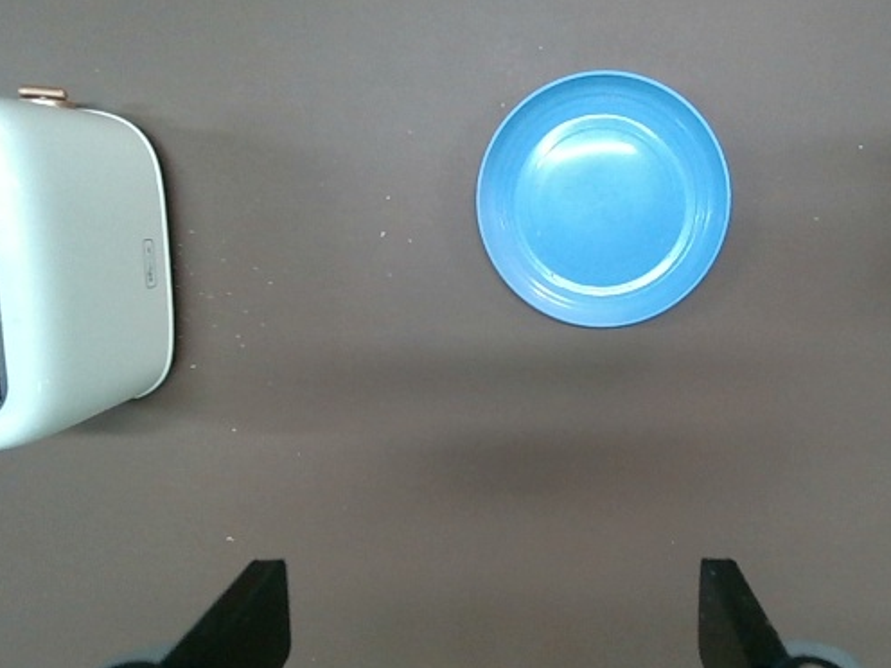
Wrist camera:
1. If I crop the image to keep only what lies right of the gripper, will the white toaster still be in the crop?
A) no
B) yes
A
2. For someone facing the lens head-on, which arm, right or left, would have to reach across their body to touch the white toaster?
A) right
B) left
B
